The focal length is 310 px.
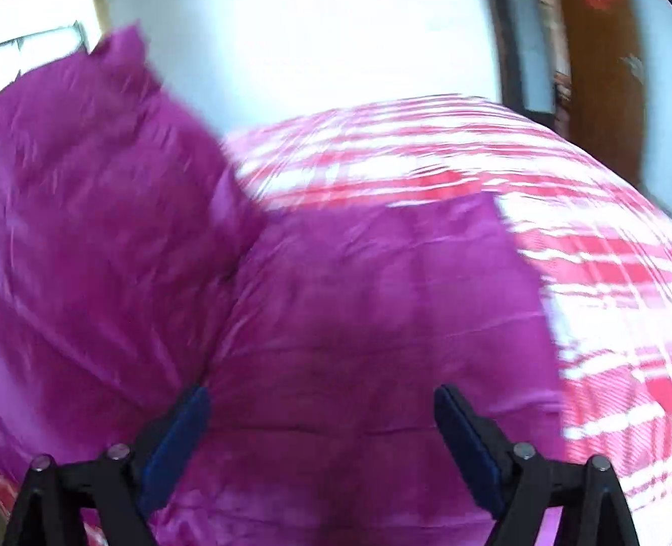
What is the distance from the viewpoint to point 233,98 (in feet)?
6.28

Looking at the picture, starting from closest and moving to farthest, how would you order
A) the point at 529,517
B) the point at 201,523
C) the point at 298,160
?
the point at 529,517 < the point at 201,523 < the point at 298,160

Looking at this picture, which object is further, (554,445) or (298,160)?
(298,160)

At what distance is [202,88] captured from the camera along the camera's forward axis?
6.088ft

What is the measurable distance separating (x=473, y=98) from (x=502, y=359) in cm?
93.6

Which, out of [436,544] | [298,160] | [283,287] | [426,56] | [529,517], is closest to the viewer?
[529,517]

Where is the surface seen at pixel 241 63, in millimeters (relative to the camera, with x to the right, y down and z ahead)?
(-633, -1513, 1748)

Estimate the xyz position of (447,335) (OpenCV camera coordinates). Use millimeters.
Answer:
(73, 39, 188)

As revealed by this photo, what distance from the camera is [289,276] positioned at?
0.27 meters

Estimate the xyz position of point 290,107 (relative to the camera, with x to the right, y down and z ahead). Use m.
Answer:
(-0.300, -1.182, 1.948)

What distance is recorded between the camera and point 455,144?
1.576ft

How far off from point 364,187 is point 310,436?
32.5cm

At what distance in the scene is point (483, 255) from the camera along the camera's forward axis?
0.788 feet

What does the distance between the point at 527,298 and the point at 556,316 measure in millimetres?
27

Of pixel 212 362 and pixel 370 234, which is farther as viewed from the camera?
pixel 370 234

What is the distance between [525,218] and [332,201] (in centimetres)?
23.4

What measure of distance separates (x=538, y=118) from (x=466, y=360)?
3.66 meters

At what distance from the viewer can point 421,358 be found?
18.1 centimetres

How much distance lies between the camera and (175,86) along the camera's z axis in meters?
1.83

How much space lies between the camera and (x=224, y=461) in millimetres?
147

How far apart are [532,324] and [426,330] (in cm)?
7.8

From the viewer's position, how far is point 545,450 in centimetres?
11.6

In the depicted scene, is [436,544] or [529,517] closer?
[529,517]
